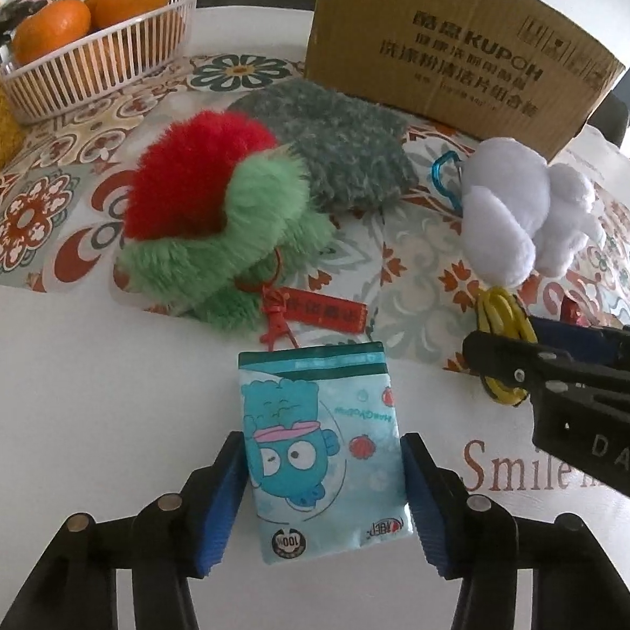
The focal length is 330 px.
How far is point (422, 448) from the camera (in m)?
0.105
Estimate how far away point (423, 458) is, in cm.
9.9
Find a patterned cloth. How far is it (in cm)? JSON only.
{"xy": [56, 236], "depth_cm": 13.8}
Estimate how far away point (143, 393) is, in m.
0.125
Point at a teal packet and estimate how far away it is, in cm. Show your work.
Location: (320, 416)
Opposite edges: (247, 459), (398, 438)
Size in the image = sqrt((398 - 247)^2 + (459 - 438)^2) = 152 px
Physical size ≈ 5.1 cm
Depth = focal length * physical size / size in the image = 330 * 5.1 / 152 = 11.1 cm
